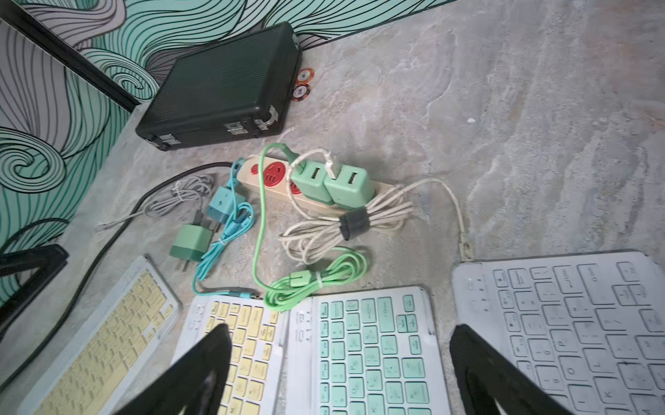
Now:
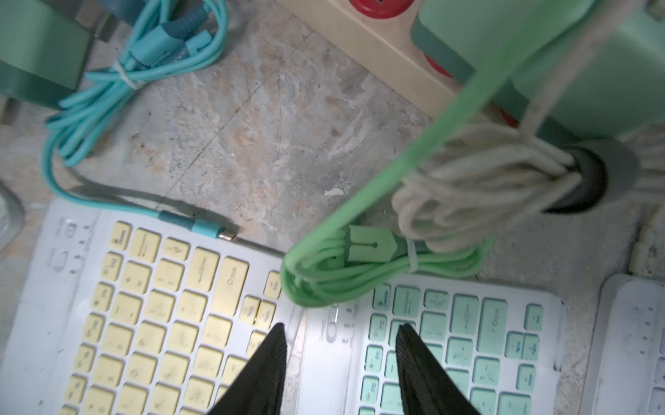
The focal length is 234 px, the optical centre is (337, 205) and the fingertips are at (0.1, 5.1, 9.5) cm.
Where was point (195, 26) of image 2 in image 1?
[244, 217]
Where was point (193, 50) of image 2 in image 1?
[243, 225]
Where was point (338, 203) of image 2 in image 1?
[301, 269]
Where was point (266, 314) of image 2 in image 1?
[270, 332]
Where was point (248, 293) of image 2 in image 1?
[263, 323]
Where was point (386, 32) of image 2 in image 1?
[301, 197]
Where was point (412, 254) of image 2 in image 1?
[318, 277]
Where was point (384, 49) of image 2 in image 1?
[303, 202]
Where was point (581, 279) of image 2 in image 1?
[436, 274]
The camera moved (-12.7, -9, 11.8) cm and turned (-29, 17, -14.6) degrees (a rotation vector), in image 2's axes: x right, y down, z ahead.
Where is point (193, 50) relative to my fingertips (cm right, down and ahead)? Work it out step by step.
Same point in image 1: (243, 225)
Lens distortion: small
With the camera's turn undone = (243, 225) rotated by (29, -17, 14.6) degrees = (142, 45)
Disparity in x = 142 - 193 = -51 px
Pixels from centre = 142 - 337 = -195 px
Depth = (focal length * move right - pixels from centre * move ahead) / disparity = (234 * (-12.7) - (-195) * 11.8) / (-51) = (-2971.8 - (-2301)) / (-51) = -670.8 / (-51) = 13.2 cm
Right of the camera: about -8.2 cm
Down from the camera: about -8.2 cm
From the fingertips = (right, down, depth) - fingertips = (-8.2, -8.2, 13.2) - (0.1, 5.1, 9.5) = (-8.3, -13.3, 3.7) cm
Between the fingers? no
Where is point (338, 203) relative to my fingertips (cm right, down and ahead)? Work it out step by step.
Same point in image 1: (301, 269)
Lens distortion: small
With the camera's turn undone = (301, 269) rotated by (29, -17, 14.6) degrees = (222, 126)
Disparity in x = 222 - 338 = -116 px
Pixels from centre = 222 - 337 = -115 px
Depth = (focal length * move right - pixels from centre * move ahead) / disparity = (234 * (-12.7) - (-115) * 11.8) / (-116) = (-2971.8 - (-1357)) / (-116) = -1614.8 / (-116) = 13.9 cm
Right of the camera = (x - centre x) * depth / focal length = (338 - 337) * 13.9 / 234 = 0.1 cm
Down from the camera = (y - centre y) * depth / focal length = (203 - 205) * 13.9 / 234 = -0.1 cm
From the fingertips = (right, down, depth) - fingertips = (0.1, -0.1, 13.9) - (0.1, 5.1, 9.5) = (0.0, -5.2, 4.4) cm
Between the fingers? no
